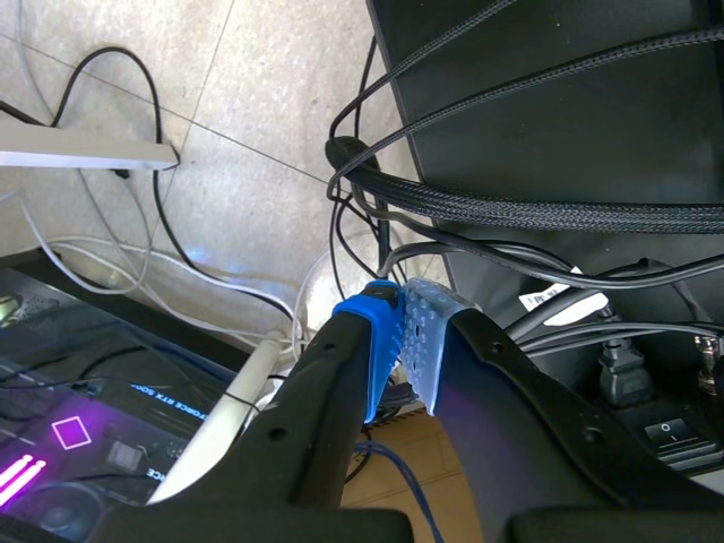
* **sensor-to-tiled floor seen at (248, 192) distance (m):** 0.774
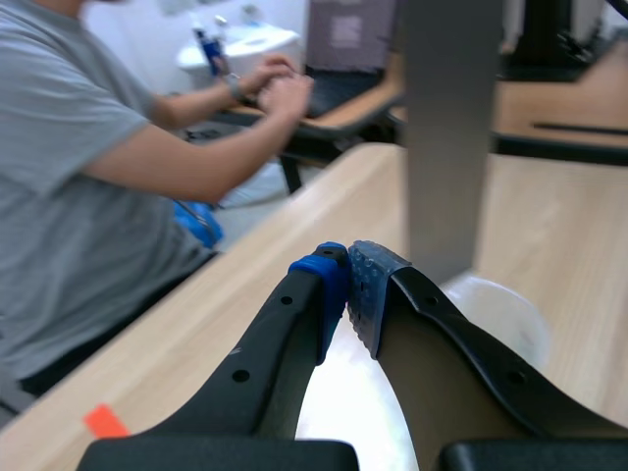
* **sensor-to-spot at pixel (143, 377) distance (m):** 0.358
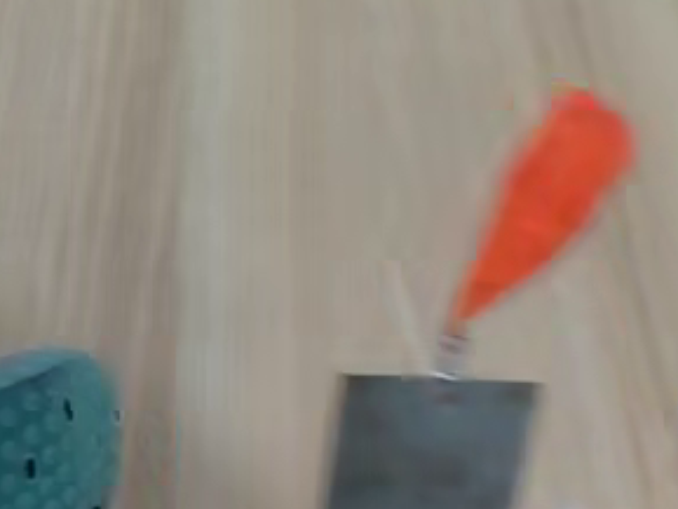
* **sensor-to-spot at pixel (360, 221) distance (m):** 0.358
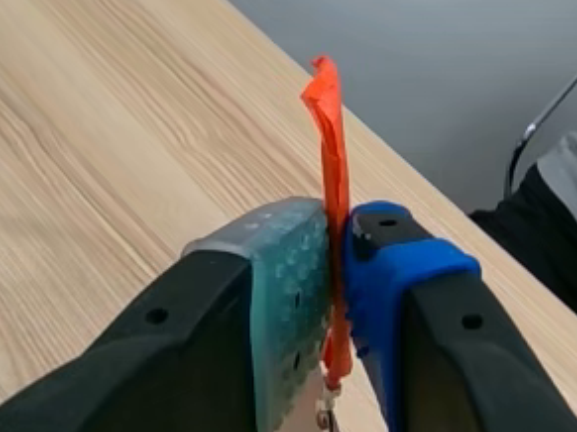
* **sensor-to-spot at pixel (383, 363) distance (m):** 0.107
